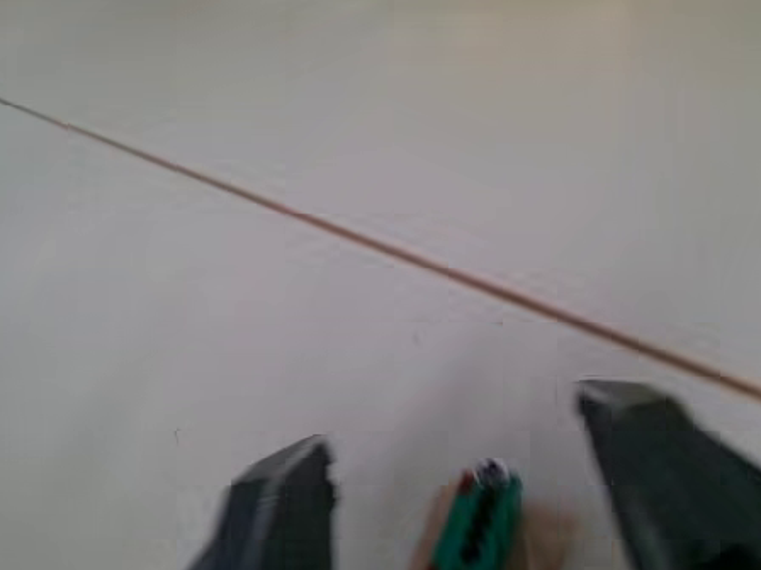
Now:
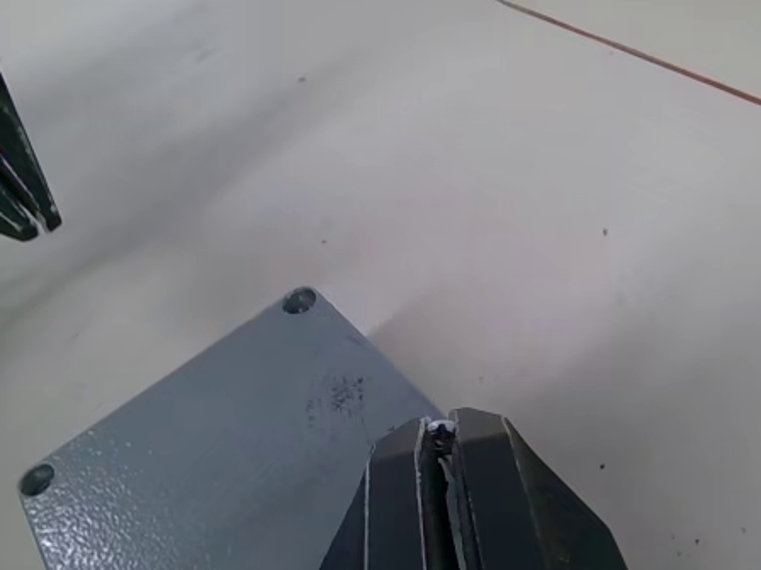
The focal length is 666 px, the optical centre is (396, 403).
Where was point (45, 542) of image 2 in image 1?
out of view
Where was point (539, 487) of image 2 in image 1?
on the gripper
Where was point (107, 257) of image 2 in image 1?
out of view
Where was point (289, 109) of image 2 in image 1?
out of view
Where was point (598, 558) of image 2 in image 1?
on the gripper
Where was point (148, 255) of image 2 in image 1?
out of view
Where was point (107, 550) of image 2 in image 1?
out of view
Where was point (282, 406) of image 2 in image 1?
out of view
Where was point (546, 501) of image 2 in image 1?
on the gripper
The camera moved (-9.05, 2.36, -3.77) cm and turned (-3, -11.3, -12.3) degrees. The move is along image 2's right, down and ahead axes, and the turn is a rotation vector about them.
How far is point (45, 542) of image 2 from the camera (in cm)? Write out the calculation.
In image 1: out of view, so can't triangulate
Depth by eye ≈ 12.9 cm
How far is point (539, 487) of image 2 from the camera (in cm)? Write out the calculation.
In image 1: it moves with the camera, so can't triangulate
Depth by eye ≈ 7.4 cm
